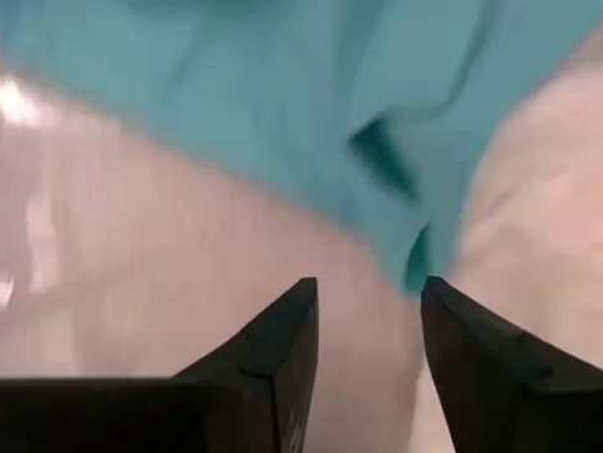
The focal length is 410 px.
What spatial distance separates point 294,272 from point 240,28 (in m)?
0.12

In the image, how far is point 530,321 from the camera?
16.7cm

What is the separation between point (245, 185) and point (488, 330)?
0.484ft

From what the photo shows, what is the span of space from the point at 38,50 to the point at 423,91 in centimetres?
19.5

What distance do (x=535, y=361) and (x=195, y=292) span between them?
0.17 metres

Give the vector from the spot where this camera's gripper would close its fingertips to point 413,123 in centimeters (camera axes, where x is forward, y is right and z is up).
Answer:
(6.3, 3.0, 6.3)

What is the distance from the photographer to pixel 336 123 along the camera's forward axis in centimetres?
18.2

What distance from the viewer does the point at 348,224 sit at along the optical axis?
0.622 feet

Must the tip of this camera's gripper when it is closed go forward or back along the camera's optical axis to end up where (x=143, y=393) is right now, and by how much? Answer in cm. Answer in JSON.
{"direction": "back", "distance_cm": 7.3}

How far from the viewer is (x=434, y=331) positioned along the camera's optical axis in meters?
0.10

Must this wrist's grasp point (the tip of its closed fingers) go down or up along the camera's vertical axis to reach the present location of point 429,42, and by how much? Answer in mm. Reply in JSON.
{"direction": "up", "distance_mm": 96}

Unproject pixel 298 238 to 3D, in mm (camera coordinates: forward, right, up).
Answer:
(197, -1, -6)

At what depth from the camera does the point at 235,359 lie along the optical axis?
2.49 inches

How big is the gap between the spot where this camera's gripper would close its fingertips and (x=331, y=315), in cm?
9.2

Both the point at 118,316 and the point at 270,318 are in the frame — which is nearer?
the point at 270,318

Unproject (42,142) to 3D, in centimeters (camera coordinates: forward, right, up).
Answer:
(22.0, -13.5, 4.4)

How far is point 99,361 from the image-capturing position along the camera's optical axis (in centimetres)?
22.5

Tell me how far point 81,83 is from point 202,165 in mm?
77

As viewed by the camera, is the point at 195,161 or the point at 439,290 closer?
the point at 439,290

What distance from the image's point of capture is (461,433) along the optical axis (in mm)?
80

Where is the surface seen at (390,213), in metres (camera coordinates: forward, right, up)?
(0.181, 0.040, 0.006)

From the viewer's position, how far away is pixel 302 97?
0.19 meters

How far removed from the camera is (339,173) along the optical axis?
184mm
